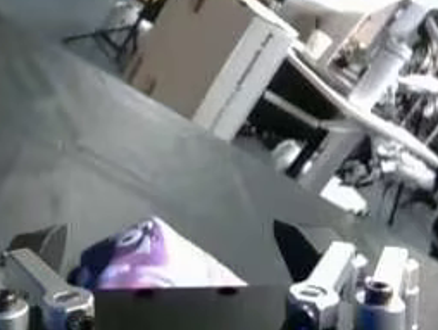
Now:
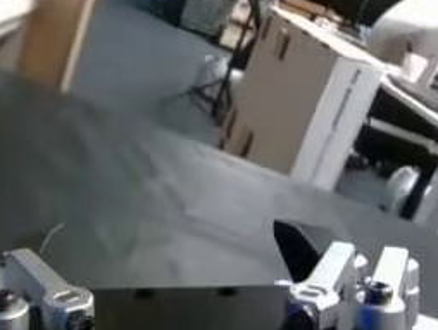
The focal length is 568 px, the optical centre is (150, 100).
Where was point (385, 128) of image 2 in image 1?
[277, 102]
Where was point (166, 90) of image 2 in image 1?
[71, 29]
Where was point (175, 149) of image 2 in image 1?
[75, 72]
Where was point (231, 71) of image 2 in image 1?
[141, 21]
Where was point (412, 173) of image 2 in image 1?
[296, 147]
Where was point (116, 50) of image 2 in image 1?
out of view
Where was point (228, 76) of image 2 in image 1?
[137, 25]
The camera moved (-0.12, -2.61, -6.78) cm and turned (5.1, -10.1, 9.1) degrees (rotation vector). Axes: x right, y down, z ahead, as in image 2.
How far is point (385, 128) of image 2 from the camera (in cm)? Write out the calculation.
Same point in image 1: (277, 102)
Lens distortion: small
Without the rotation = (277, 102) rotated by (-5.1, 10.1, -9.1) degrees = (391, 125)
Disparity in x = 391 - 385 = 6 px, too small to triangulate
Depth ≈ 384.5 cm
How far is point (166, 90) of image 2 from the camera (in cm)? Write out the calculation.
Same point in image 1: (71, 29)
Lens distortion: small
Without the rotation = (71, 29) rotated by (-5.1, 10.1, -9.1) degrees = (165, 86)
Disparity in y = 86 - 90 = -4 px, too small to triangulate
Depth ≈ 379.9 cm
